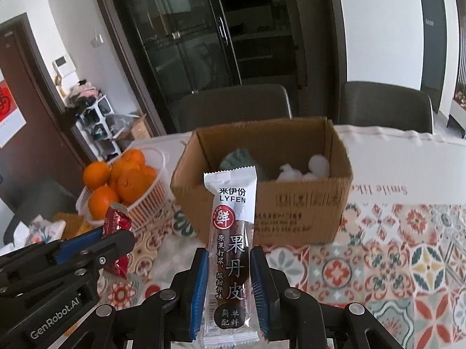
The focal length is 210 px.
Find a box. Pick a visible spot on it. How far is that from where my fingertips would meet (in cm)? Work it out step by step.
Where the fingertips would meet: at (230, 257), depth ≈ 12.9 cm
Box: at (297, 213), depth ≈ 27.1 cm
Ahead = object depth − fingertip depth = 27.1 − 12.9 = 14.2 cm
Right of the fingertips ≈ 9.0 cm
Down from the fingertips ≈ -1.6 cm
Total distance = √(ahead² + right² + down²) = √(14.2² + 9.0² + (-1.6)²) = 16.9 cm
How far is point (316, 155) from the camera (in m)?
0.342
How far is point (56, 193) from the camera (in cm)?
67.0
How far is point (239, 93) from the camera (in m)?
0.593
